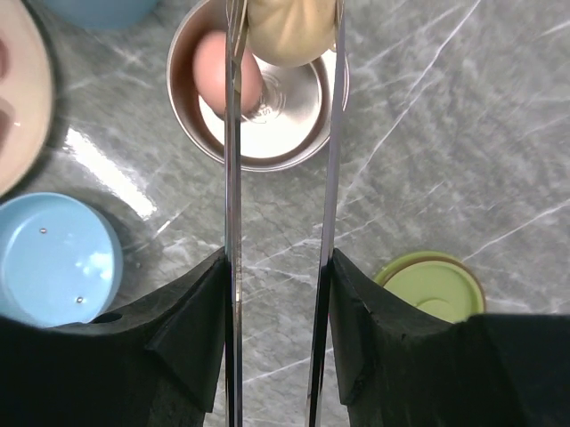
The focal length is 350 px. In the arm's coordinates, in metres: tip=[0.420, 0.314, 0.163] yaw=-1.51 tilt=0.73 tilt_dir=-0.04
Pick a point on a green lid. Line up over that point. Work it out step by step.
Green lid: pixel (430, 280)
Where the gripper would land: (271, 207)
Gap right in the picture ≈ 0.141 m
Gap up in the picture ≈ -0.066 m
Picture right, in the arm's axes = (cos(yaw), sin(yaw)) = (cos(-1.51), sin(-1.51)) = (0.061, -0.998)
Picture up, in the arm's axes = (-sin(yaw), cos(yaw)) = (0.998, 0.061)
Move = gap right × picture right + gap up × picture up = 0.141 × (0.061, -0.998) + (-0.066) × (0.998, 0.061) = (-0.057, -0.145) m
New position = tip + move = (0.420, 0.314) + (-0.057, -0.145) = (0.363, 0.169) m
Length of the move = √((-0.057)² + (-0.145)²) = 0.156 m
Already lined up (within 0.02 m)? 0.156 ≥ 0.02, so no
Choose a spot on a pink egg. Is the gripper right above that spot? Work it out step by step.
Pink egg: pixel (208, 68)
Where the gripper would land: (271, 207)
Gap right in the picture ≈ -0.041 m
Gap up in the picture ≈ 0.100 m
Picture right, in the arm's axes = (cos(yaw), sin(yaw)) = (cos(-1.51), sin(-1.51)) = (0.061, -0.998)
Picture up, in the arm's axes = (-sin(yaw), cos(yaw)) = (0.998, 0.061)
Move = gap right × picture right + gap up × picture up = -0.041 × (0.061, -0.998) + 0.100 × (0.998, 0.061) = (0.097, 0.047) m
New position = tip + move = (0.420, 0.314) + (0.097, 0.047) = (0.517, 0.361) m
Length of the move = √(0.097² + 0.047²) = 0.108 m
Lined up (within 0.02 m)? 0.108 ≥ 0.02, so no
